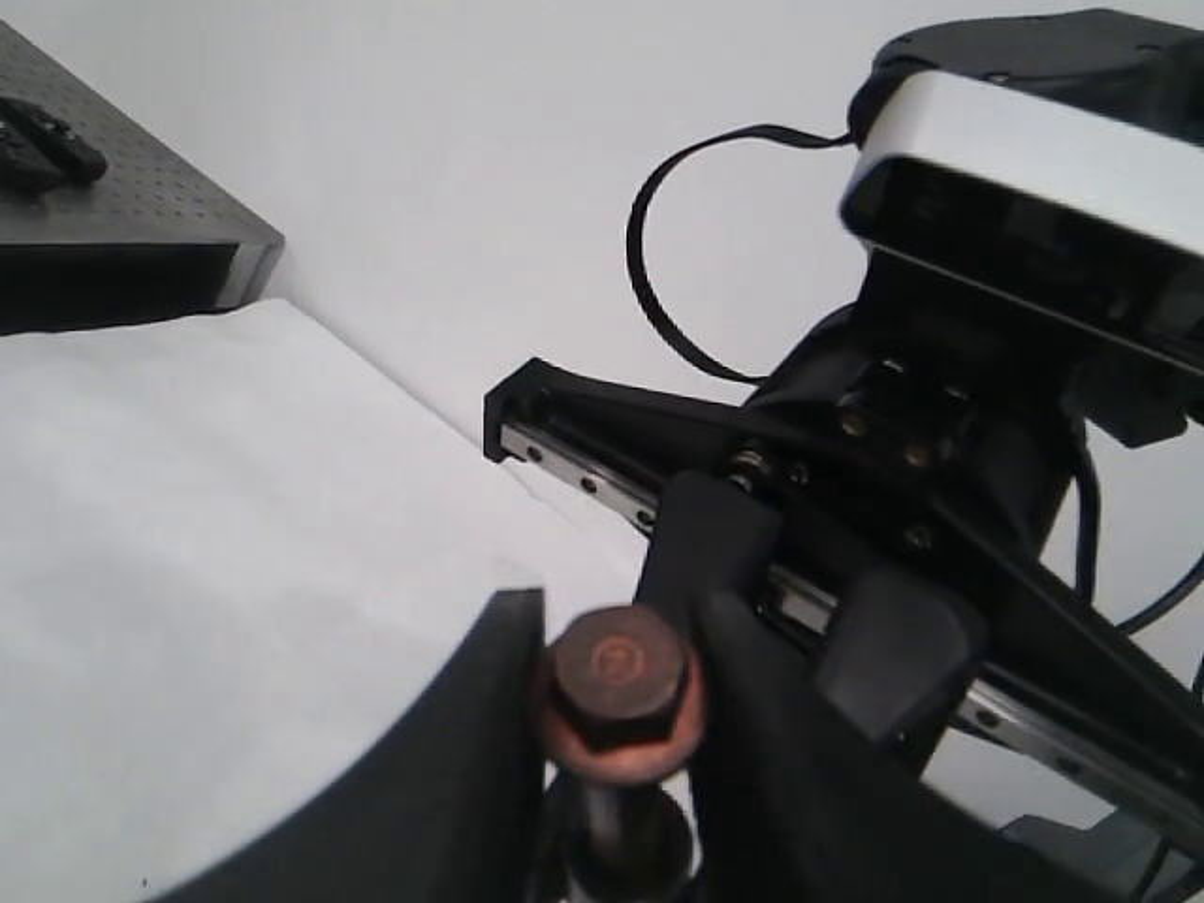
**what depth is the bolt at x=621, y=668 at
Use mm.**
The camera is 87 mm from the bolt at x=621, y=668.

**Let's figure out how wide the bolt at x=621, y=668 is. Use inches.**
roughly 0.5 in

